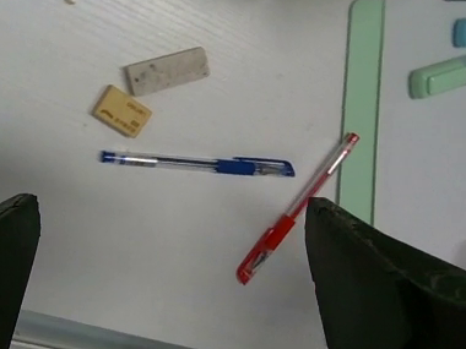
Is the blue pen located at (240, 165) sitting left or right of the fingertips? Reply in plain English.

To bring the tool in line with the blue pen located at (240, 165), nudge it right.

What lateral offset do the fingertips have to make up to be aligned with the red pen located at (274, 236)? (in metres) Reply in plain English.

The lateral offset of the red pen located at (274, 236) from the gripper fingertips is 0.074 m right.

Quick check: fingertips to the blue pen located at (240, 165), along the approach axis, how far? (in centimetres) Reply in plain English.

Counting only the direction the gripper points, the blue pen located at (240, 165) is ahead of the jaw tips by 13.8 cm.

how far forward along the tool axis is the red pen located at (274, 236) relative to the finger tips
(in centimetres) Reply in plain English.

Along the gripper's pointing direction, the red pen located at (274, 236) lies ahead of the fingertips by 10.9 cm.

